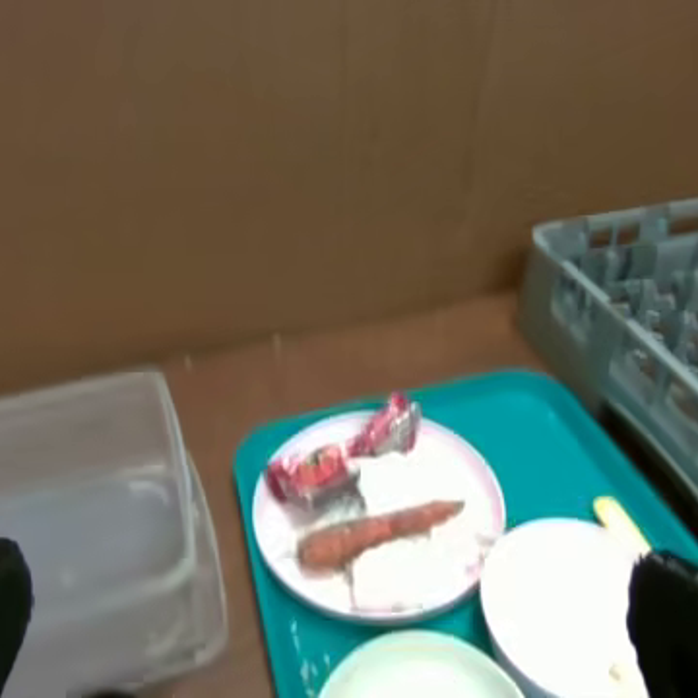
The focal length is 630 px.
Considering the white bowl near (555, 578) and the small bowl near (413, 662), the one nearest the gripper tips turns out to be the small bowl.
The lateral correction needed for the pink plate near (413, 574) is to the right.
The forward distance from the fingertips along the approach axis to the pink plate is 25 centimetres.
In the tool frame, the up-or-down offset from the tool line to the pink plate is 25 centimetres down.
